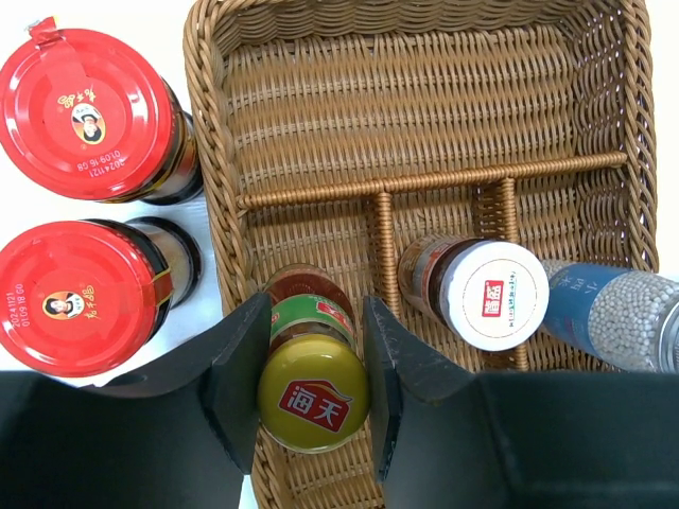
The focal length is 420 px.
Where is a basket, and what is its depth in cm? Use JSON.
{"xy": [366, 126], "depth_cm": 30.5}
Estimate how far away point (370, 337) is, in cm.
12.3
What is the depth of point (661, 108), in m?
0.34
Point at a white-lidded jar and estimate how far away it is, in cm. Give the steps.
Location: (484, 286)
Edge pixels: (467, 342), (478, 238)
Apparent span = √((478 − 467)² + (342 − 238)²) = 105 px
Real span ≈ 5.8 cm
Distance from the camera = focal length × real span ÷ apparent span = 420 × 5.8 ÷ 105 = 23.2 cm
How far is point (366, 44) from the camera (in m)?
0.30
